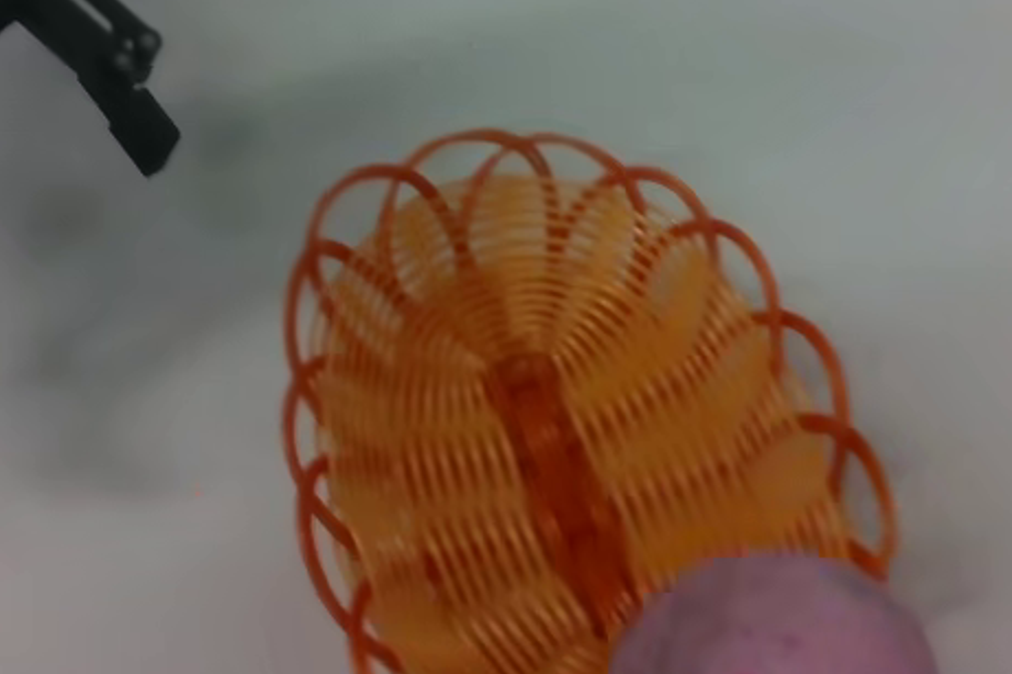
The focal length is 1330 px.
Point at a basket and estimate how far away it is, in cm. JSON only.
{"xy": [552, 407], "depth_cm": 34.5}
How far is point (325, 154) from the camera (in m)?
0.417
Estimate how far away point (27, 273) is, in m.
0.395
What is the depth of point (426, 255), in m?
0.360
